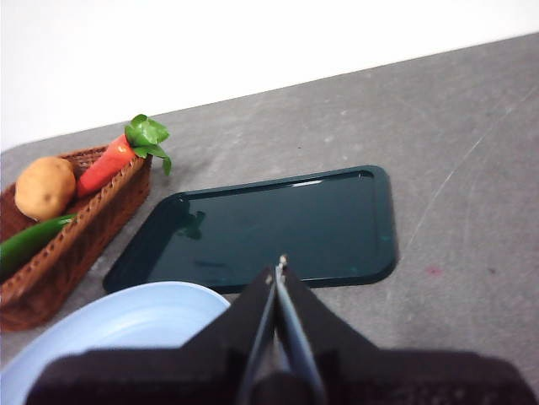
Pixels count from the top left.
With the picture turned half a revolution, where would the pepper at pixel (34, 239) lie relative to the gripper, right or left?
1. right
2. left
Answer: 1.
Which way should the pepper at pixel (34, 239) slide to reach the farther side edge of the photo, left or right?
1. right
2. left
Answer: 1.
